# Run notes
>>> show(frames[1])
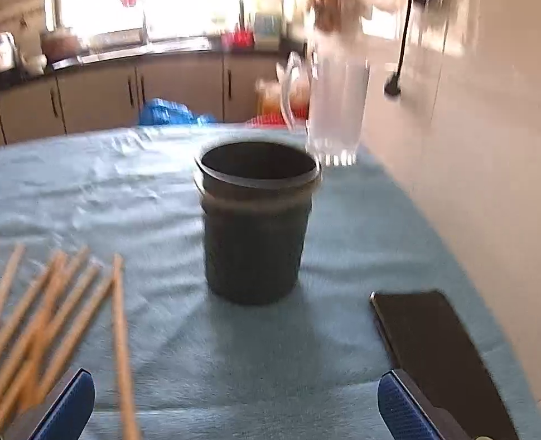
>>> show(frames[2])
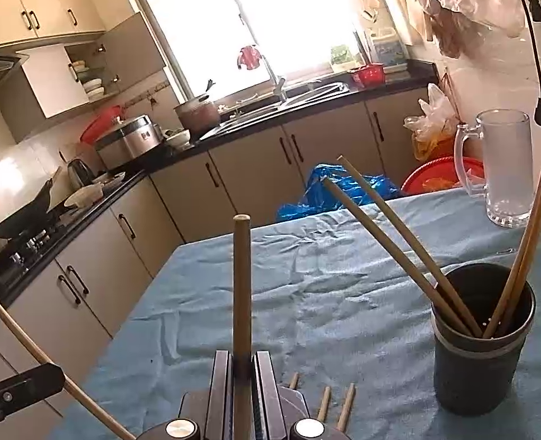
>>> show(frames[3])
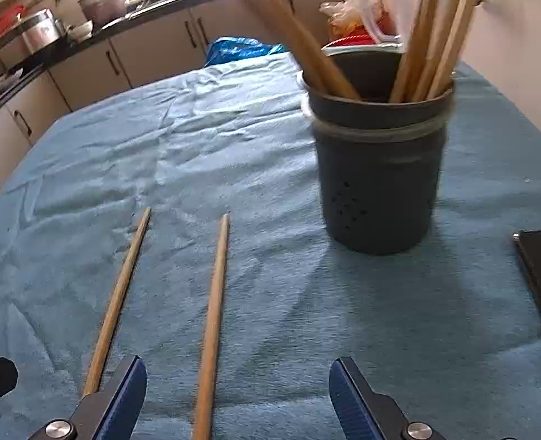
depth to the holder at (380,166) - 6 inches
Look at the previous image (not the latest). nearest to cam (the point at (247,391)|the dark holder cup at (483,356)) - the point at (247,391)
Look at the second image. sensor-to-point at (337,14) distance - 65 inches
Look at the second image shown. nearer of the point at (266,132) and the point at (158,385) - the point at (158,385)
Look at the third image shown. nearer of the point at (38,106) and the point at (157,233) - the point at (157,233)
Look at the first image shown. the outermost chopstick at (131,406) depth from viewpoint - 6 inches
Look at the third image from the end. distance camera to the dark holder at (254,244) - 8 inches
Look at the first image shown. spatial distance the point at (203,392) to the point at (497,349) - 9 inches
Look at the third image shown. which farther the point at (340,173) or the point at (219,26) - the point at (219,26)
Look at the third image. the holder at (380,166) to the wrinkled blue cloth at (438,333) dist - 4 inches
